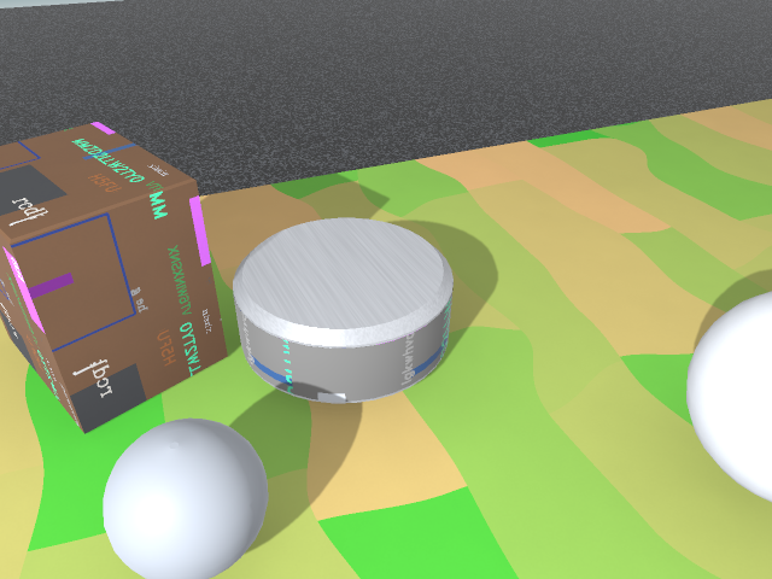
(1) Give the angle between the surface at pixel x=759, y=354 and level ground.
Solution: 50°.
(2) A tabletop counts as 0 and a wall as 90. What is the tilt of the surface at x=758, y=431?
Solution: 77°.
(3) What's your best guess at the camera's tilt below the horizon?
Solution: 35°.
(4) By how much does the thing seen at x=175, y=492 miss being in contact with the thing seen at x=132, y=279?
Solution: 1.7 inches.
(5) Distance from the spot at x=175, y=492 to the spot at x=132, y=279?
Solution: 3.2 inches.
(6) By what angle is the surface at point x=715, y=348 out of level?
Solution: 64°.
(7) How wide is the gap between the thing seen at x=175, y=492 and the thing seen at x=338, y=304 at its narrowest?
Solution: 1.5 inches.
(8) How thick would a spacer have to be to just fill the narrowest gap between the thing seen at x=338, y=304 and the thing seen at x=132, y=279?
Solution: 0.2 inches.
